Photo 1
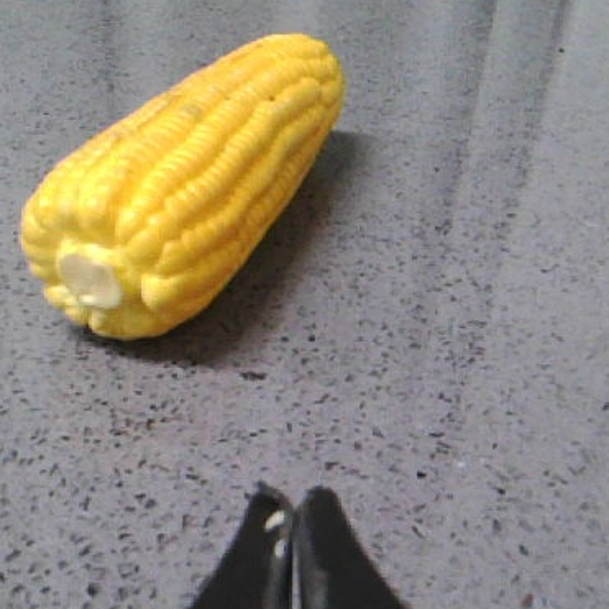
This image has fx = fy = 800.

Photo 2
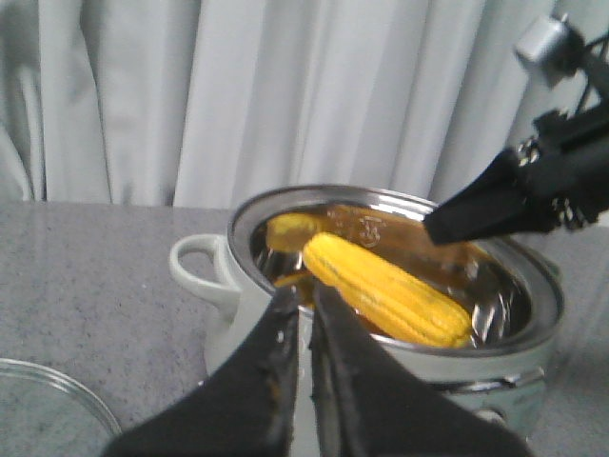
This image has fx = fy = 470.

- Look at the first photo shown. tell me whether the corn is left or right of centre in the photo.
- Left
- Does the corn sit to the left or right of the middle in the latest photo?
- Right
